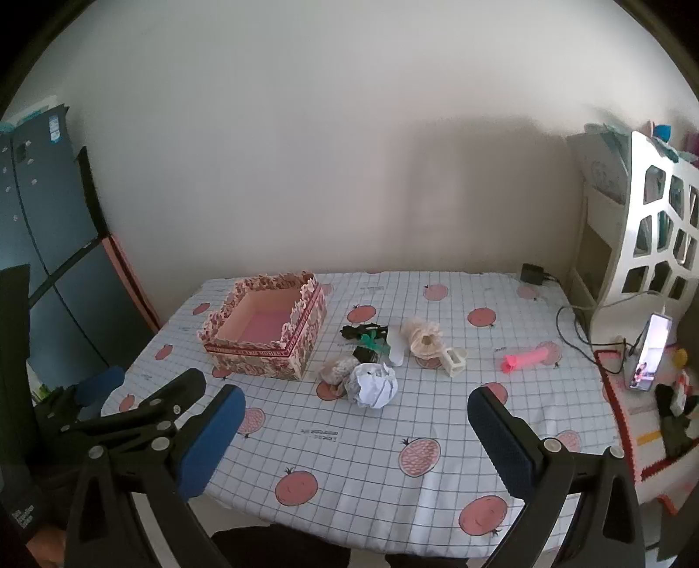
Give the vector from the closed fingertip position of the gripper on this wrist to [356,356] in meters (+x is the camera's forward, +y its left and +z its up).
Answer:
(0.399, -0.005, -0.059)

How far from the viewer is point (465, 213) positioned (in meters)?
0.68

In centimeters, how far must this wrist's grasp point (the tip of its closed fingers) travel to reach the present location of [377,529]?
31.8

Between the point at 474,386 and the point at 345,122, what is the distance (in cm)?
71.2

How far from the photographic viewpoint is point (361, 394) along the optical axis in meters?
0.41

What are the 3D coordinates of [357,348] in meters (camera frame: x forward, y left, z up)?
(0.543, -0.008, -0.080)

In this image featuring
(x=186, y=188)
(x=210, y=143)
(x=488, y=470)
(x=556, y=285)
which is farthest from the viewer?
(x=186, y=188)

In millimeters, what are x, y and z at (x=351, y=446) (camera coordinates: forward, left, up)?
(402, 3, -228)

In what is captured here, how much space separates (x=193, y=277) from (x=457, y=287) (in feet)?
3.86

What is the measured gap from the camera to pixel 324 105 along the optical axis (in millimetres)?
583

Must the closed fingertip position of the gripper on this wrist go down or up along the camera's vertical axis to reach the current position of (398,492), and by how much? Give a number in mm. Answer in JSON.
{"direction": "down", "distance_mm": 235}

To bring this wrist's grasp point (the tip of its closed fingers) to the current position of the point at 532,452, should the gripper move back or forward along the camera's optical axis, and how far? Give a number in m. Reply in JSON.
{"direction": "back", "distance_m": 0.069}

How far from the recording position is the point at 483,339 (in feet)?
1.73

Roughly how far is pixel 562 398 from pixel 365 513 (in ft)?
1.29

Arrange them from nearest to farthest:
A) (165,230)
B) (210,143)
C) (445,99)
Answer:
(445,99), (210,143), (165,230)

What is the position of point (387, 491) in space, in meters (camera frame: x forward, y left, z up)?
(0.331, -0.050, -0.272)

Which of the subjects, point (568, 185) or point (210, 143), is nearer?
point (568, 185)

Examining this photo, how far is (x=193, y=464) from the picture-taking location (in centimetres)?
6.2

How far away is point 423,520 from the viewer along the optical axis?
282 millimetres

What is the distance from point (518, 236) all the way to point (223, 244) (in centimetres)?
106.6

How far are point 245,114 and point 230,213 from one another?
0.38m

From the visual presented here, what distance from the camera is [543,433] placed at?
33.1 cm

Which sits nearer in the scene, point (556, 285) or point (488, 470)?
point (488, 470)

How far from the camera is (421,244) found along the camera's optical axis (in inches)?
30.80

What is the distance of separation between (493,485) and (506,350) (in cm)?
28.3

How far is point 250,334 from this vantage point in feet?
2.22

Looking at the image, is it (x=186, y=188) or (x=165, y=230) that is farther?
(x=165, y=230)
